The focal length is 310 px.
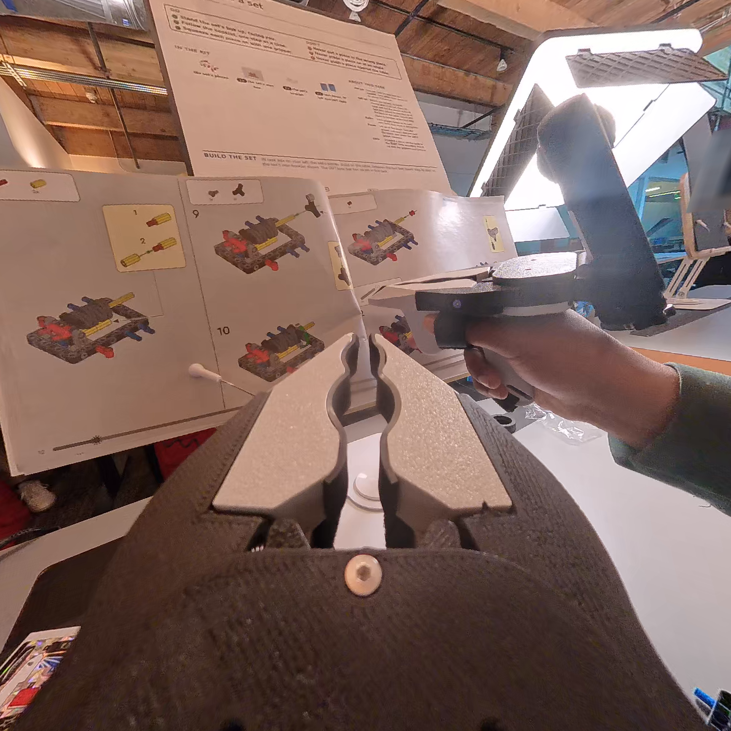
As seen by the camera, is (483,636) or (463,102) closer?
(483,636)

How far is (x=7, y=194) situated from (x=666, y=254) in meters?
4.844

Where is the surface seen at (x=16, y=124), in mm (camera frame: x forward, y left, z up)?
(3072, 3495, 2416)

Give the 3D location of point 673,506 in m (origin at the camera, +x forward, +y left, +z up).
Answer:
(0.328, -0.329, -0.150)

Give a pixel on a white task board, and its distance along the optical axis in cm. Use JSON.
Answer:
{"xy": [296, 99], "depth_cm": 32.1}

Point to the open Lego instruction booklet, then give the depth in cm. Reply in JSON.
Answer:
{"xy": [118, 316], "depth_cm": 22.3}

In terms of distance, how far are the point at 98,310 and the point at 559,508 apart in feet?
0.939

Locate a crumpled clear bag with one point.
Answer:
(561, 425)

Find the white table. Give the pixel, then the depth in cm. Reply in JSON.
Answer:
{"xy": [647, 564], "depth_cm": 27.1}

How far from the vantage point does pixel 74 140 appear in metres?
4.689

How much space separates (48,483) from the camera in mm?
1704

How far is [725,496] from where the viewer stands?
177 millimetres

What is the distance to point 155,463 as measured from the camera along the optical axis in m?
1.582

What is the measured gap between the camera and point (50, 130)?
4432 mm

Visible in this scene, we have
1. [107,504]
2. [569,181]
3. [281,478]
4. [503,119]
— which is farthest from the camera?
[107,504]

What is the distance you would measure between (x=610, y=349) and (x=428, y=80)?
513.9 cm

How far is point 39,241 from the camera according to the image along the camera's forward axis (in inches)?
8.06

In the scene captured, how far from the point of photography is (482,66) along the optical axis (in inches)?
154.41

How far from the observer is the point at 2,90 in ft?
9.708

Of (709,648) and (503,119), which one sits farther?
(503,119)
